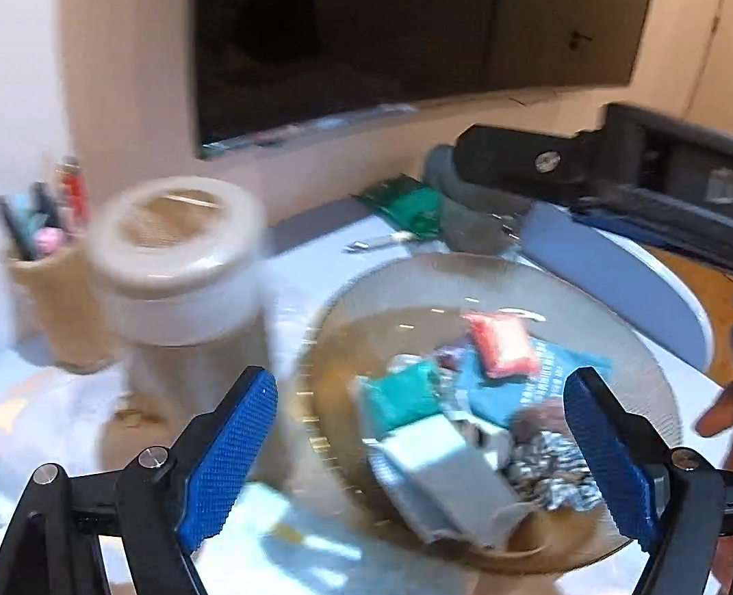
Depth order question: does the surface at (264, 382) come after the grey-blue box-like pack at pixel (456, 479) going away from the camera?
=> No
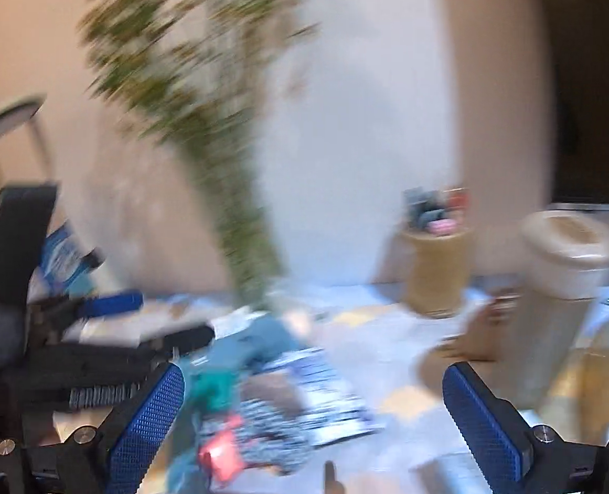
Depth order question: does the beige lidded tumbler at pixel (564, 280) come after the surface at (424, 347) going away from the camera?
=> No
